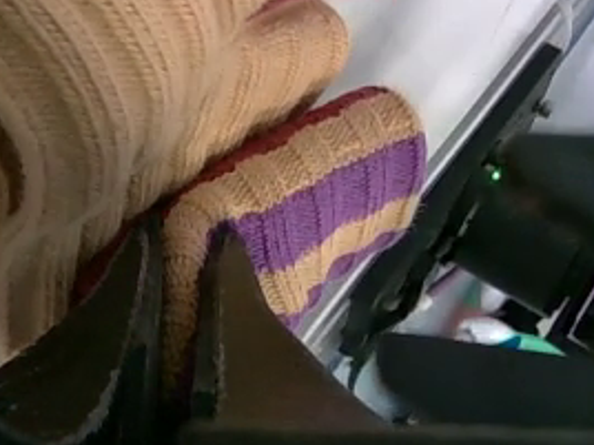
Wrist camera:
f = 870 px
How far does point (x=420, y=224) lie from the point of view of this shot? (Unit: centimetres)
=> about 39.8 cm
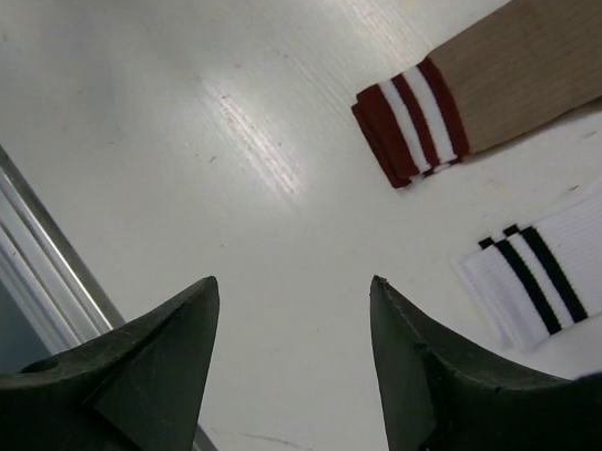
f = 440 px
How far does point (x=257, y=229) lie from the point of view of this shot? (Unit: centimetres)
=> about 36.6 cm
